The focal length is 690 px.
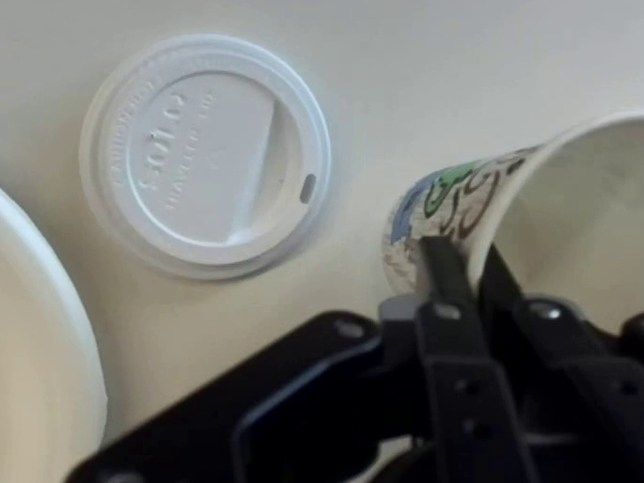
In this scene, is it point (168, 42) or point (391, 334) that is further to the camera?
point (168, 42)

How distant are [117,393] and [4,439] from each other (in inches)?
1.58

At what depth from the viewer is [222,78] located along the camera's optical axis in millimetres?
240

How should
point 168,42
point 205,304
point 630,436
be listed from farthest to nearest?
1. point 205,304
2. point 168,42
3. point 630,436

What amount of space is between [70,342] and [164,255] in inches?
1.67

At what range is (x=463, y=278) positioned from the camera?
145 millimetres

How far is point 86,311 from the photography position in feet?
0.836

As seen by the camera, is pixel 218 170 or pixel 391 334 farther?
pixel 218 170

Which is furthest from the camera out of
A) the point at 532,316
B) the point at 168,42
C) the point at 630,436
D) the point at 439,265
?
the point at 168,42

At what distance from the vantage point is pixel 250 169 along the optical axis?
248mm

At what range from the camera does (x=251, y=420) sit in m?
0.098

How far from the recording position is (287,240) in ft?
0.845

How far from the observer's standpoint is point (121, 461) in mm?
91

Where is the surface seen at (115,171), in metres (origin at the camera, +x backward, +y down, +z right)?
(-0.234, -0.024, -0.070)

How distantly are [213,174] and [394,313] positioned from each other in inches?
4.91

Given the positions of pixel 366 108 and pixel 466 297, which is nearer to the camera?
pixel 466 297

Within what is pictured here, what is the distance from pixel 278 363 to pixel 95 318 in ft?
0.536

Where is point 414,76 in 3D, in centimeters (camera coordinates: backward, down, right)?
(-27.6, -6.7, 3.7)

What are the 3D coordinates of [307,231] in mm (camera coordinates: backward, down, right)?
(-272, -4, -5)

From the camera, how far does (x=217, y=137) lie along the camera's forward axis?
24.3cm

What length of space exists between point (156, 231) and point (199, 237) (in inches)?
0.60

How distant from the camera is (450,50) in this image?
27.8 cm

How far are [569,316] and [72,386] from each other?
17.4cm
